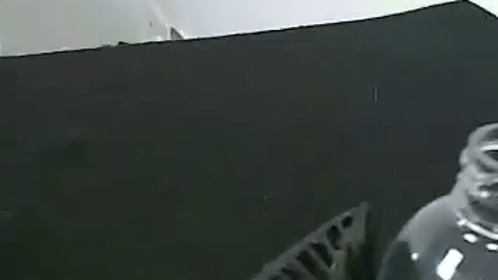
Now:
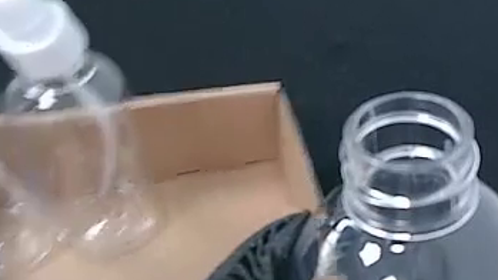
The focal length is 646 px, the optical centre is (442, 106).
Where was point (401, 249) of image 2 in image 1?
moved
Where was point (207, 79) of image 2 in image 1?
out of view
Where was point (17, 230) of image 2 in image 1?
out of view
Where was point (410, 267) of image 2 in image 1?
moved
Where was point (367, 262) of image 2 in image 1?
moved
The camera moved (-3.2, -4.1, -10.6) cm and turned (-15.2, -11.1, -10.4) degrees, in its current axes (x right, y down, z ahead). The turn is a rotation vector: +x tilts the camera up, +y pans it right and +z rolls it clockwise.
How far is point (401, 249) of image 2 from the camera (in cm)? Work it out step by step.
In image 1: it moved, so can't triangulate
Depth ≈ 10.5 cm
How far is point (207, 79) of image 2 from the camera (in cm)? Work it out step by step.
In image 1: out of view, so can't triangulate
Depth ≈ 36.9 cm
